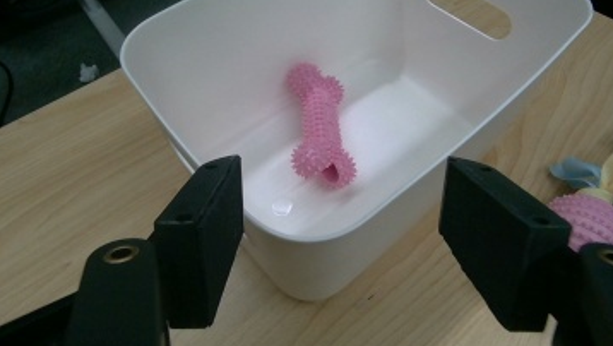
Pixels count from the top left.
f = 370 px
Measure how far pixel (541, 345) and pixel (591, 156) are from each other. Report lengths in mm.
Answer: 188 millimetres
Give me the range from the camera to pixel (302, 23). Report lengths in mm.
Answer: 313 millimetres
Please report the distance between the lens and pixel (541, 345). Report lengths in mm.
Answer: 264 millimetres
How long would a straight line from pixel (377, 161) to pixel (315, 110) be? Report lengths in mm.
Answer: 73 millimetres
